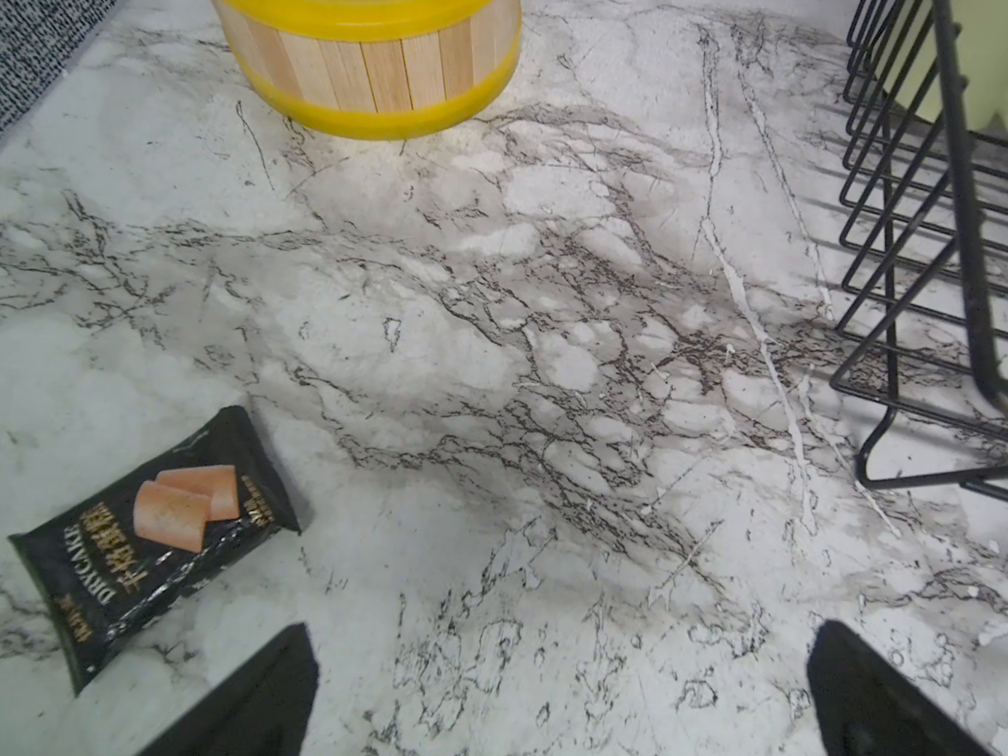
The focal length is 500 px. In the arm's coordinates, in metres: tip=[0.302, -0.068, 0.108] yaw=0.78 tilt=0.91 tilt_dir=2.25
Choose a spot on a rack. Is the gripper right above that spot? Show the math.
Rack: pixel (972, 218)
Where the gripper would land: (518, 630)
Offset right in the picture ≈ 0.104 m
Offset up in the picture ≈ 0.090 m
Picture right, in the arm's axes = (cos(yaw), sin(yaw)) = (cos(0.78), sin(0.78)) = (0.711, 0.703)
Picture up, in the arm's axes = (-sin(yaw), cos(yaw)) = (-0.703, 0.711)
Move = offset right * picture right + offset up * picture up = 0.104 * (0.711, 0.703) + 0.090 * (-0.703, 0.711) = (0.011, 0.137) m
Goal = tip + move = (0.302, -0.068) + (0.011, 0.137) = (0.313, 0.069) m
Distance to move = sqrt(0.011^2 + 0.137^2) = 0.137 m
Lined up (within 0.02 m)? 0.137 >= 0.02, so no
